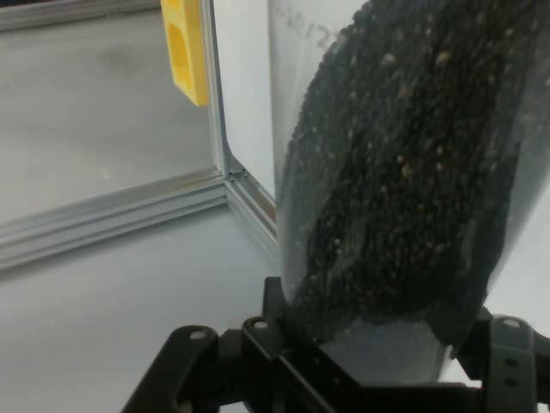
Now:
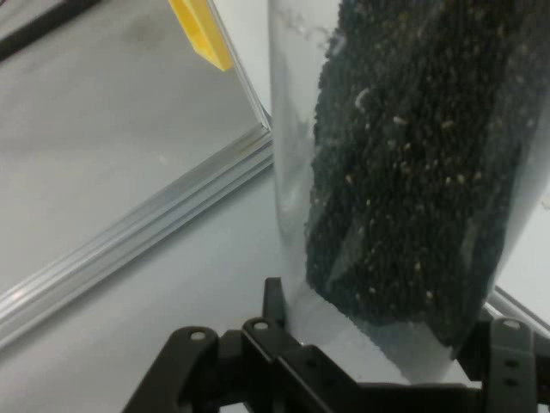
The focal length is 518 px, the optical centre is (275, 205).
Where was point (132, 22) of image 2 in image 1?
[113, 47]
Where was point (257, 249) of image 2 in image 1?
[178, 280]
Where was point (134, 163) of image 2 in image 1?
[74, 169]
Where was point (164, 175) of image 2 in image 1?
[102, 188]
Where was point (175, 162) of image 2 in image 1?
[117, 180]
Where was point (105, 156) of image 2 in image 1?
[45, 154]
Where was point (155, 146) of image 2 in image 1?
[101, 160]
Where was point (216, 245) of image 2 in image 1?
[137, 267]
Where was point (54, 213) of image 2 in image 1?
out of view
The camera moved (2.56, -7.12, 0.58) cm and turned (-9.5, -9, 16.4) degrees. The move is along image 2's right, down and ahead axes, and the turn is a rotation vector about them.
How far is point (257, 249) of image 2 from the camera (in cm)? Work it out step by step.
Match in image 1: (178, 280)
Lens distortion: small
Corrected for the turn = (178, 280) rotated by (9.5, 9, -16.4) degrees = (273, 206)
Disparity in y = 206 - 249 = -43 px
Pixels from centre = 206 - 205 = 1 px
Depth = (focal length * move down - pixels from centre * move ahead) / disparity = (518 * (-7.12) - 1 * 0.58) / (-43) = (-3688.16 - 0.58) / (-43) = -3688.74 / (-43) = 85.8 cm
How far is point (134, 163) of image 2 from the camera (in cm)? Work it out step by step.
Match in image 1: (74, 169)
Lens distortion: small
Corrected for the turn = (74, 169) rotated by (9.5, 9, -16.4) degrees = (146, 132)
Disparity in y = 132 - 163 = -31 px
Pixels from centre = 132 - 205 = -73 px
Depth = (focal length * move down - pixels from centre * move ahead) / disparity = (518 * (-7.12) - (-73) * 0.58) / (-31) = (-3688.16 - (-42.34)) / (-31) = -3645.82 / (-31) = 117.6 cm
